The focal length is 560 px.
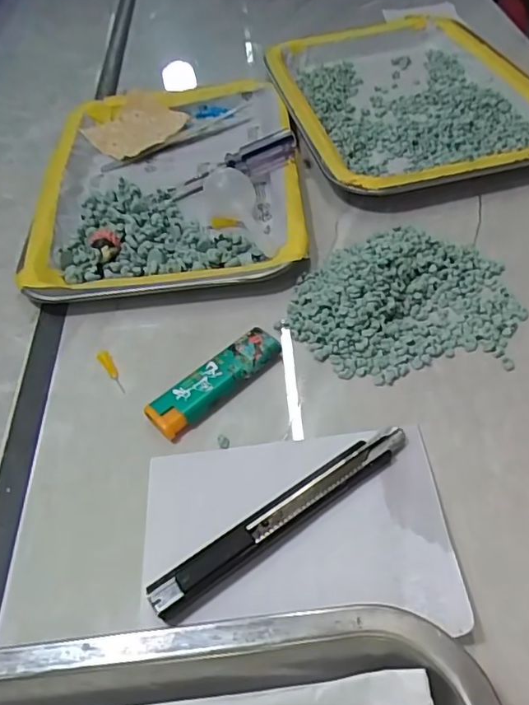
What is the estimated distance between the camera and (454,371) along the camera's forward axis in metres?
0.302

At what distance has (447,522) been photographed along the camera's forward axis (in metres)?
0.247

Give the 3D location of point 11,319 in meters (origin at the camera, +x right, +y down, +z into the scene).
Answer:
(-0.164, -0.021, 0.365)

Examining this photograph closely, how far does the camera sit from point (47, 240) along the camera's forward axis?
1.305ft

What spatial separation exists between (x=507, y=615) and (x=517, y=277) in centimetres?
19.9

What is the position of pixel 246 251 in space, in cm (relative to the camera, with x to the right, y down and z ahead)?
(-1.2, -6.8, 37.8)

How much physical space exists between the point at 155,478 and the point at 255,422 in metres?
0.057

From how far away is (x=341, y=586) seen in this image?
237mm

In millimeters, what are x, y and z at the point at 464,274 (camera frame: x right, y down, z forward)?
(121, -47, 342)

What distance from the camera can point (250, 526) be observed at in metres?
0.248

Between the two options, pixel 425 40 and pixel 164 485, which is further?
pixel 425 40

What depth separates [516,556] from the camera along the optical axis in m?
0.237

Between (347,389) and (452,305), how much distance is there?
86mm

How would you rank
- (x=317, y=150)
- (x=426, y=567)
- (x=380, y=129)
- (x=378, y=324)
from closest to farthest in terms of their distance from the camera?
1. (x=426, y=567)
2. (x=378, y=324)
3. (x=317, y=150)
4. (x=380, y=129)

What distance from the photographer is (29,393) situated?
12.67 inches

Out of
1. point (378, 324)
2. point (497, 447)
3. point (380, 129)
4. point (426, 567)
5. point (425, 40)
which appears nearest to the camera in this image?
point (426, 567)

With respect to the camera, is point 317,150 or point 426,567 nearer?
point 426,567

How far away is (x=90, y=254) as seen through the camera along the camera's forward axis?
0.382 m

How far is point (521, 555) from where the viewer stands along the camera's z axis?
0.236 metres

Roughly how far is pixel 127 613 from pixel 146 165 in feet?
1.194

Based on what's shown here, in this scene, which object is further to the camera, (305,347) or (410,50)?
(410,50)

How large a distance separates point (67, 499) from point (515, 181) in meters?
0.362

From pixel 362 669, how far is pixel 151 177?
38.4 cm
